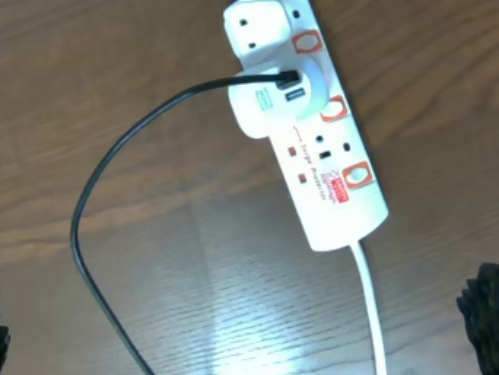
- L/R offset from the jaws to the socket at (314, 136) (m): right by 0.075
- fingertips to the charger at (76, 234) (m): 0.359
- the socket at (314, 136) axial distance ahead of gripper (m): 0.262
